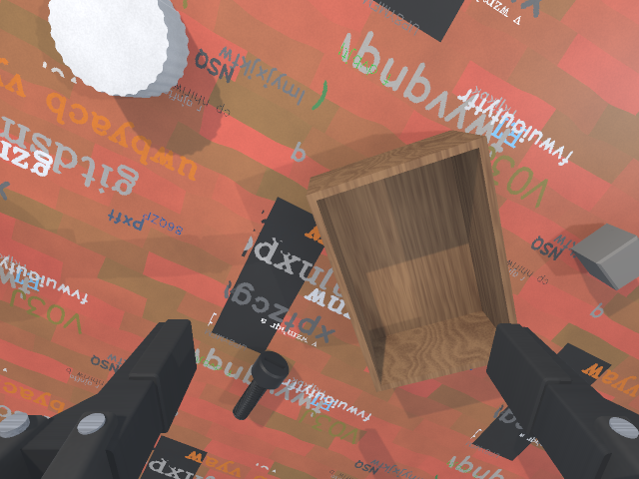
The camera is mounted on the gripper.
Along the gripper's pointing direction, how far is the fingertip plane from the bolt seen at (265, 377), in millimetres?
Around 85 mm forward.

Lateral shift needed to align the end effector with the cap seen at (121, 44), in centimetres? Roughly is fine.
My estimate is 9 cm to the left.

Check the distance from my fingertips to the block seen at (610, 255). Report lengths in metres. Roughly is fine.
The block seen at (610, 255) is 0.17 m away.

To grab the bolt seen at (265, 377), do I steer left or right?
My answer: left.

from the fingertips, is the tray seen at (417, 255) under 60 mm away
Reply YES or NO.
NO

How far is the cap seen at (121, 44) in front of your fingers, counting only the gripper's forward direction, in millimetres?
Something like 85 mm.

